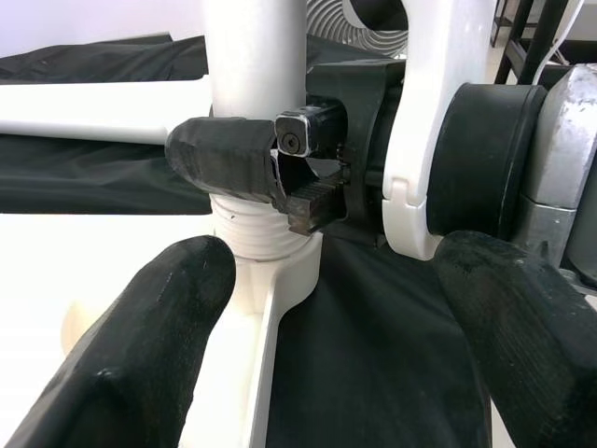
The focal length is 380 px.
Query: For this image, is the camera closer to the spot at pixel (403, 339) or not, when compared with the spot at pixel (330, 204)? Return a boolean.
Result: false
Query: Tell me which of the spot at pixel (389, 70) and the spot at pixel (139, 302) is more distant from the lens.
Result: spot at pixel (389, 70)
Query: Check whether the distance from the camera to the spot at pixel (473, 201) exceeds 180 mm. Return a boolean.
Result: false
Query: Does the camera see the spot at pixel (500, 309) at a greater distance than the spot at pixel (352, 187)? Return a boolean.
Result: false
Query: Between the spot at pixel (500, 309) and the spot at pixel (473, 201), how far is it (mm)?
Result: 31
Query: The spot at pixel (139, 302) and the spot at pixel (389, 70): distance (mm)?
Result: 81
